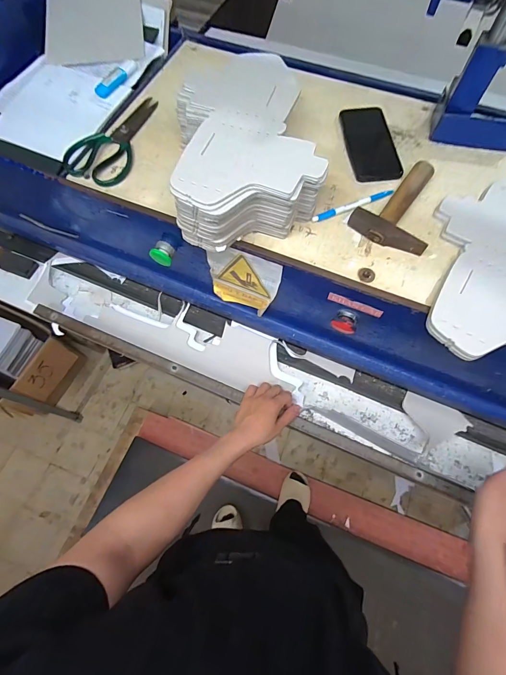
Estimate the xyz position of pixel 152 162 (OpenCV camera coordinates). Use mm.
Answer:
(-166, -290, 553)

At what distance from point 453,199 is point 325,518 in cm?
122.3

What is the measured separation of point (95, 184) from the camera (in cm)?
53.3

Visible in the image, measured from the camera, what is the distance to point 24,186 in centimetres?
59.7

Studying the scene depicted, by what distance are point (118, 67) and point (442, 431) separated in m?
0.918

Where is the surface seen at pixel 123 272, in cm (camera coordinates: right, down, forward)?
(-27.2, -13.5, 69.9)

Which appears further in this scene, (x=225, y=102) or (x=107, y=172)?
(x=107, y=172)

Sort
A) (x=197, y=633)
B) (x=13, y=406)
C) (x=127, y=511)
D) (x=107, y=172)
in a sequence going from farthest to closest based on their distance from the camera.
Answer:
(x=13, y=406) > (x=107, y=172) > (x=127, y=511) > (x=197, y=633)

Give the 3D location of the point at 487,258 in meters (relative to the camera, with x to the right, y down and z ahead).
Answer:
(0.320, -0.109, 0.456)

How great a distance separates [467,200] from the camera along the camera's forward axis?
19.61 inches

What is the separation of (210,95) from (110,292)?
45.5 cm

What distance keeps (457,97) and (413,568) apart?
142.5 cm

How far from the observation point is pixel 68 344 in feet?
5.257

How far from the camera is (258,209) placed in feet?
1.499

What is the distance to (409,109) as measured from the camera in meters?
0.589

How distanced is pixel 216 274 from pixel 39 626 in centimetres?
46.9

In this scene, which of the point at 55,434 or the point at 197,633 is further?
the point at 55,434

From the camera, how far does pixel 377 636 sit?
1.171m

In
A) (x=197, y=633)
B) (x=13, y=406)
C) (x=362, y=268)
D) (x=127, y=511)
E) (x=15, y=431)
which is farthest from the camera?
(x=15, y=431)

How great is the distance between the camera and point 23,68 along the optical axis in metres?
0.664

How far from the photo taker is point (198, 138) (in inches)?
17.61

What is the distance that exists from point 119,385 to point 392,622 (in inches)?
57.58

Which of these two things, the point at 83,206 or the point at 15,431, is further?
the point at 15,431
